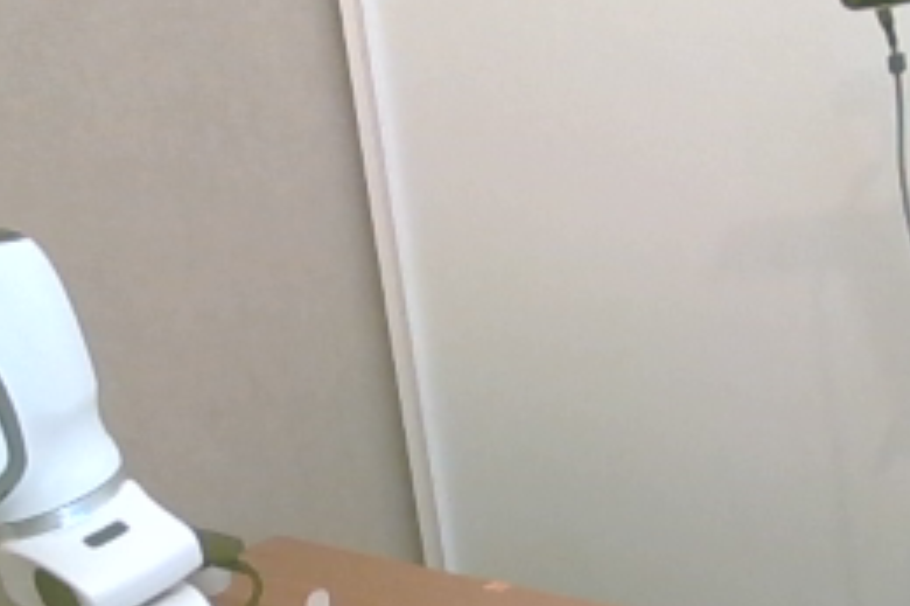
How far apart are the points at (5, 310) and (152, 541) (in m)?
0.126
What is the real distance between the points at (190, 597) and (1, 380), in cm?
13.4
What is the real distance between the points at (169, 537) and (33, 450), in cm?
7.5
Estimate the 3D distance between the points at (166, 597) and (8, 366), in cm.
12.9
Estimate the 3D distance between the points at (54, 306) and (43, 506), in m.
0.093
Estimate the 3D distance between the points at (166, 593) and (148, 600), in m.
0.014
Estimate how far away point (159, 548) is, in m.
0.651
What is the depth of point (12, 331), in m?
0.631
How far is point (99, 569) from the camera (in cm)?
63.7
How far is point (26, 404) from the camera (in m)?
0.637
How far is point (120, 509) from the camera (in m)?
0.675
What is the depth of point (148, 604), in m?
0.650
